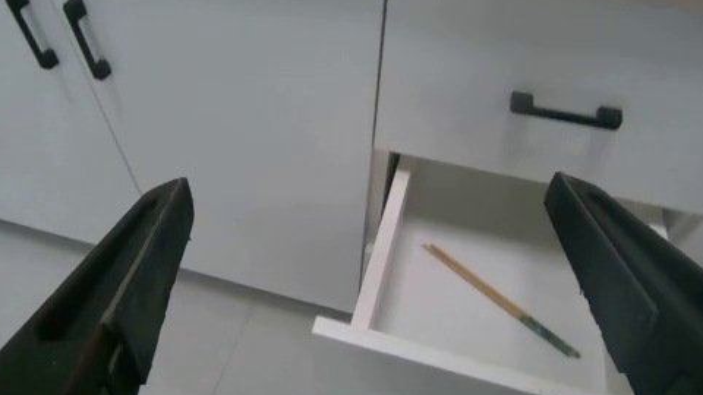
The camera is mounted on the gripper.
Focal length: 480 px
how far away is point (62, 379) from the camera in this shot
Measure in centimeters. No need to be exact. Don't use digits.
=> Seven centimetres.
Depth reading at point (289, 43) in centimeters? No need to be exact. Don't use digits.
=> Forty-eight centimetres.
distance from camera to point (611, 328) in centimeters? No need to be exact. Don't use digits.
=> Ten centimetres.
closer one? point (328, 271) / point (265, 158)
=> Point (265, 158).
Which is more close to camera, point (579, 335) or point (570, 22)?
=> Point (570, 22).
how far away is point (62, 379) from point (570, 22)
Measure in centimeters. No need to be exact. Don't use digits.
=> Forty-three centimetres.
